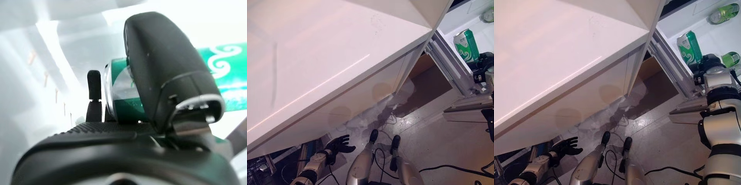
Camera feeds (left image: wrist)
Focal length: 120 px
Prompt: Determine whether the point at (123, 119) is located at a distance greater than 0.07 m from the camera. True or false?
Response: true

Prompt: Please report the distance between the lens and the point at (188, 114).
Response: 0.051 m

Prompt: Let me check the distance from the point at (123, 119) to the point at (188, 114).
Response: 0.053 m

